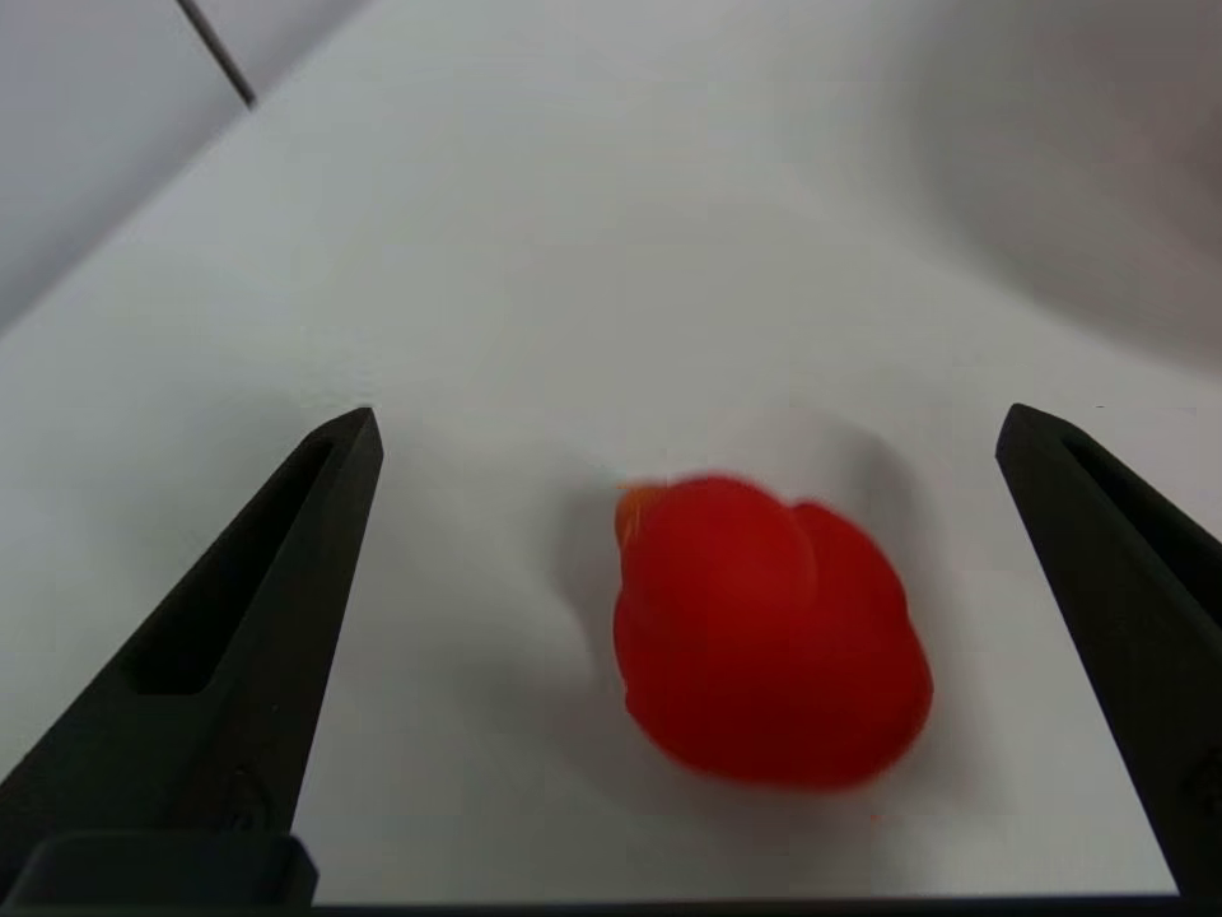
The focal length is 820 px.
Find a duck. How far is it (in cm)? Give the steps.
Position in the image: (772, 632)
Endpoints: (613, 629), (916, 636)
Span in pixels = sqrt((916 - 613)**2 + (636 - 629)**2) = 303 px
Actual span ~ 4.8 cm
Depth = focal length * actual span / span in pixels = 820 * 4.8 / 303 = 13.0 cm
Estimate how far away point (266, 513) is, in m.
0.095
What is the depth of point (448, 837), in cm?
13.6
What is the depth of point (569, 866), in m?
0.131
